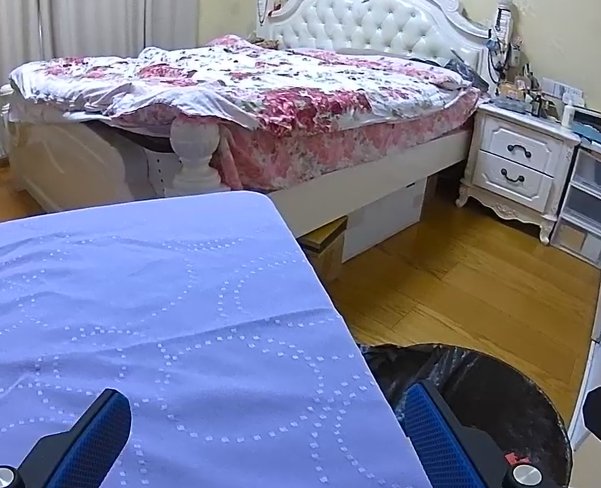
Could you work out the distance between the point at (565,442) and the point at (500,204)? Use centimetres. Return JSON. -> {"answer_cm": 180.4}
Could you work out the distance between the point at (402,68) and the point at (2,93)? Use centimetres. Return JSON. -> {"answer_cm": 207.5}
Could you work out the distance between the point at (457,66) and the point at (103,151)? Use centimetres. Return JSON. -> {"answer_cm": 183.3}
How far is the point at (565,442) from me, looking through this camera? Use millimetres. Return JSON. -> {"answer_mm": 350}
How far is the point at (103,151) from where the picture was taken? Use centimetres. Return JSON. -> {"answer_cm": 101.5}
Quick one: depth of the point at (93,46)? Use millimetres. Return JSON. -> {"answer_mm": 2558}
